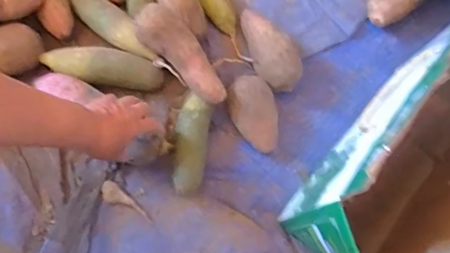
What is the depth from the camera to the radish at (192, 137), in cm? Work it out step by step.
Opposite edges: (196, 95), (182, 194)
Actual size across the view ~ 15.9 cm
Size in the image = sqrt((196 - 182)**2 + (194 - 95)**2) = 100 px
Focal length ~ 460 px
Distance = focal length * actual size / size in the image = 460 * 15.9 / 100 = 73.1 cm
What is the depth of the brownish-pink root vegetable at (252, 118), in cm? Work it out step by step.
Opposite edges: (244, 75), (263, 152)
Actual size across the view ~ 12.7 cm
Size in the image = sqrt((263 - 244)**2 + (152 - 75)**2) = 79 px
Distance = focal length * actual size / size in the image = 460 * 12.7 / 79 = 73.9 cm
